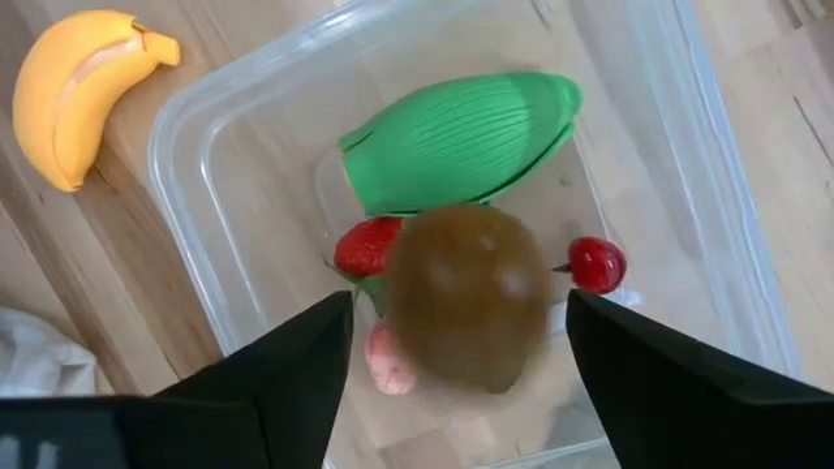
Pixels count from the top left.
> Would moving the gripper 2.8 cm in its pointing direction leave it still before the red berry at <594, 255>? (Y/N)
Y.
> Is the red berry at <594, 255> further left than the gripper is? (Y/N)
N.
